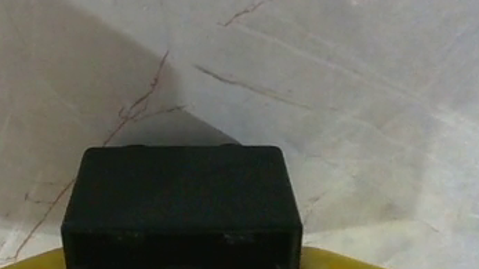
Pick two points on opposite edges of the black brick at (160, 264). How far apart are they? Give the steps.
Actual span: about 3.3 cm
Edges: (66, 264), (297, 264)
Span in pixels = 297 - 66 = 231 px
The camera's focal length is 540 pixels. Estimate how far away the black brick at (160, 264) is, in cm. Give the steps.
Distance from the camera = focal length * actual span / span in pixels = 540 * 3.3 / 231 = 7.7 cm
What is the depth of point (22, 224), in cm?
10.1
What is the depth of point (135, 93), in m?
0.09
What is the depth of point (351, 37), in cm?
8.5
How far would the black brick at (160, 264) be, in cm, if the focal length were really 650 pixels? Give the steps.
Distance from the camera = focal length * actual span / span in pixels = 650 * 3.3 / 231 = 9.3 cm
